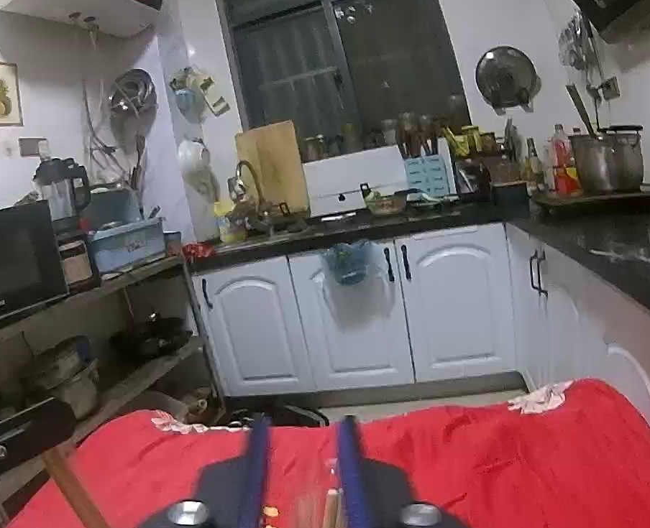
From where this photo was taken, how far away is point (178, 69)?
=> 2.11 metres.
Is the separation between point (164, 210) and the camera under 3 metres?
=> Yes.
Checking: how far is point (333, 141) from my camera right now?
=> 2.22 metres.
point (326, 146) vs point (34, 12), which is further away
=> Point (326, 146).
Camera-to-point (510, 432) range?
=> 0.45 metres.
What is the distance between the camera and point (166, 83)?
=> 2.00 metres.
